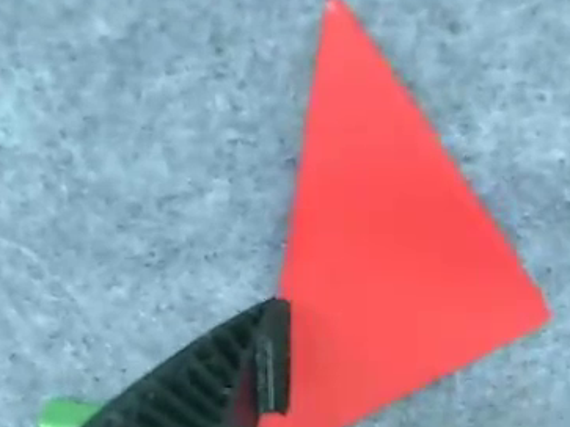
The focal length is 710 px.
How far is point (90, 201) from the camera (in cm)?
12.7
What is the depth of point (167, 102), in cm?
11.9
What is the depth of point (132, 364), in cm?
14.1
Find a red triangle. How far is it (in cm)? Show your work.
Pixel: (404, 284)
Edge pixels: (290, 232), (521, 267)
Size in pixels = sqrt((521 - 290)^2 + (267 - 232)^2) = 234 px
True size ≈ 4.2 cm
Distance from the camera = focal length * true size / size in pixels = 710 * 4.2 / 234 = 12.7 cm
